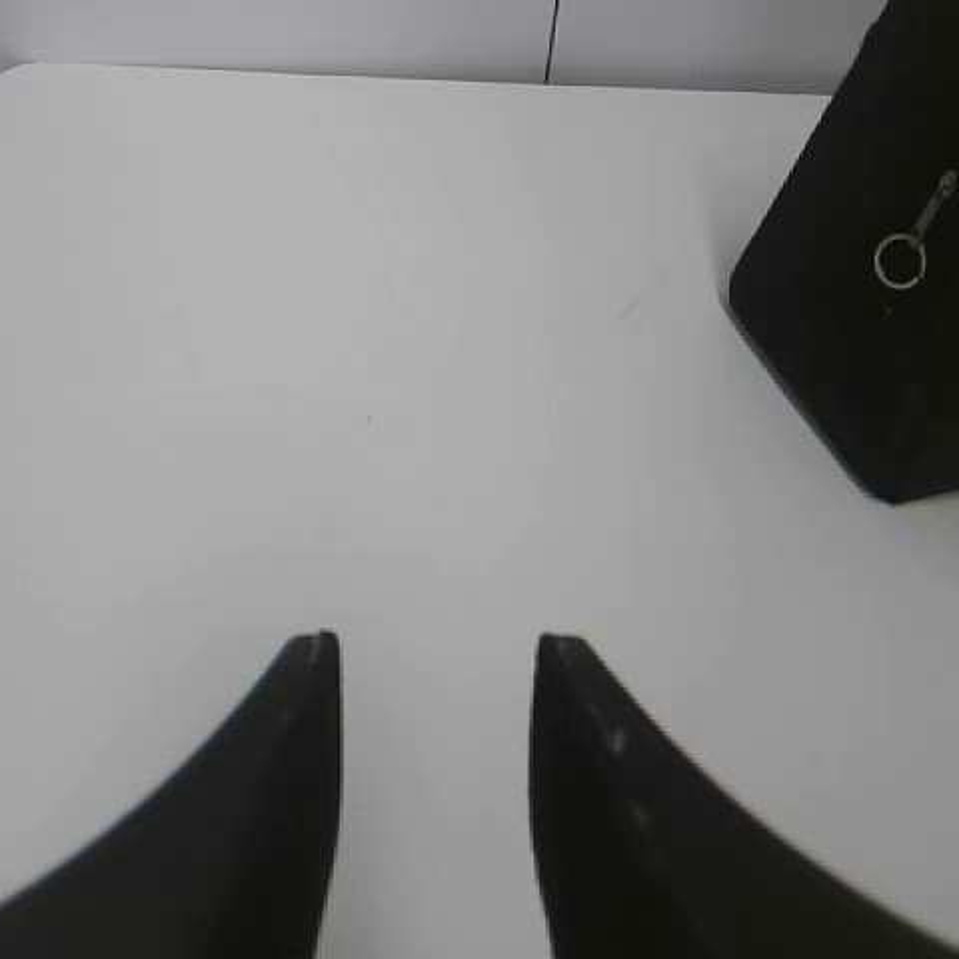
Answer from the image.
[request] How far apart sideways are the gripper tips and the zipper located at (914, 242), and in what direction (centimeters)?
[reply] right by 19.2 cm
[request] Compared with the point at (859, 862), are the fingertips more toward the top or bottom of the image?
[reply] top
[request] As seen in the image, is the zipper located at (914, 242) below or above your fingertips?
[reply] above
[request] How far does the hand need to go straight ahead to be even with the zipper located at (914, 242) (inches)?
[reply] approximately 11.6 in
